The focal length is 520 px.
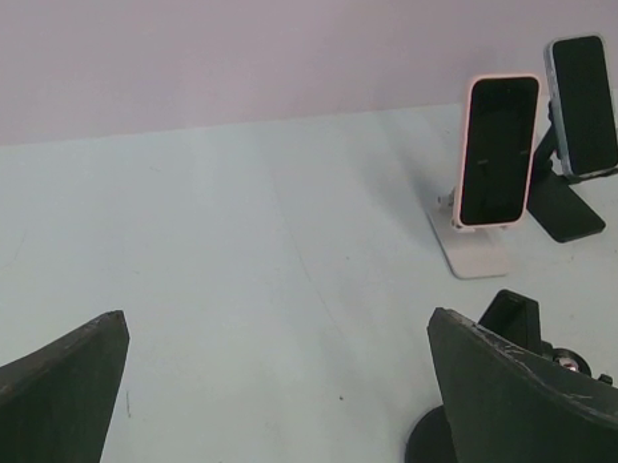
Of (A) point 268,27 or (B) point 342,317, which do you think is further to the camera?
(A) point 268,27

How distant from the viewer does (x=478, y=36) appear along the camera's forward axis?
2.333ft

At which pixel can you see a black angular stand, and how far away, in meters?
(565,210), 0.634 meters

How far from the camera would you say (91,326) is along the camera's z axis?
13.0cm

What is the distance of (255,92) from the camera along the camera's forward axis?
688 millimetres

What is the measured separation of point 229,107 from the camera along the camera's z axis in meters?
0.693

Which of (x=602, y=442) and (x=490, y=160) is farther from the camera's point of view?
(x=490, y=160)

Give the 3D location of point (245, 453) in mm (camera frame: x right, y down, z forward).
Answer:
(-52, 183, 418)

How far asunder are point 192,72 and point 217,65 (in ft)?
0.106

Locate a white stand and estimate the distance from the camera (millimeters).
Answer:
[470, 248], 582 millimeters

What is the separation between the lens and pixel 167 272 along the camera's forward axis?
538 millimetres

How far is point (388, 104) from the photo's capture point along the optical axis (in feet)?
2.488

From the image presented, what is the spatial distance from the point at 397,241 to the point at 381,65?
0.260m

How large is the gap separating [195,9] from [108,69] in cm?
12.7

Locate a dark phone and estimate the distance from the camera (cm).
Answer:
(582, 107), 57.3 cm

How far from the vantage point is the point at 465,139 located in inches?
20.11

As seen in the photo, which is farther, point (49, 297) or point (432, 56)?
point (432, 56)

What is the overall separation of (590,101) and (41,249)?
61.3cm

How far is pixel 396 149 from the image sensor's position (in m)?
0.702

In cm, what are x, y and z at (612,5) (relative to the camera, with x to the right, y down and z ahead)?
(40.9, -30.4, 72.9)
